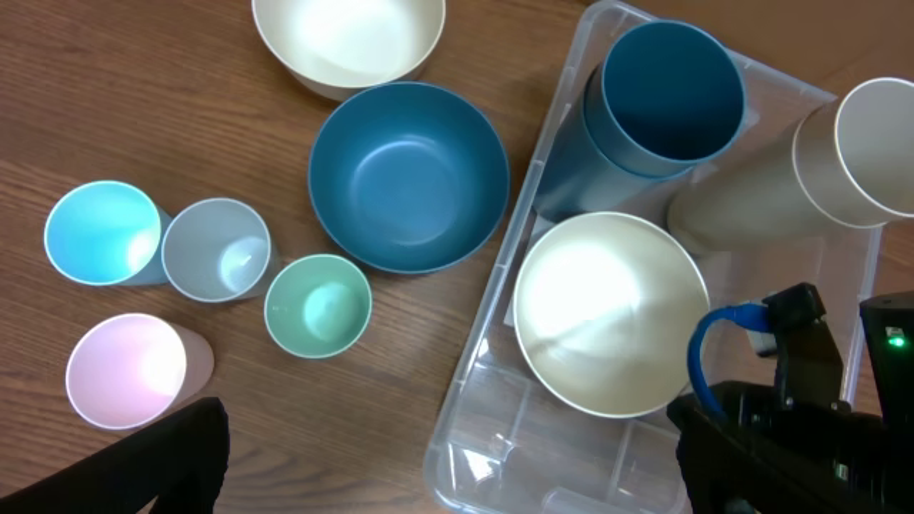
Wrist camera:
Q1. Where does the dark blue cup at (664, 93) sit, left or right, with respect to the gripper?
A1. Right.

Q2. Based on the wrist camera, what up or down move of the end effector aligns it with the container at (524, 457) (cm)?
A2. Down by 27.6 cm.

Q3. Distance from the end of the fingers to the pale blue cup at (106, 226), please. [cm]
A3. 40.1 cm.

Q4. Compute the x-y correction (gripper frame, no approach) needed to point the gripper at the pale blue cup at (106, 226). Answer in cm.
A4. Left by 28.5 cm / down by 6.8 cm.

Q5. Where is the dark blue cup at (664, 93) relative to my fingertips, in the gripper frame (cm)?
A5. Right by 14.1 cm / up by 3.5 cm / forward by 26.2 cm.

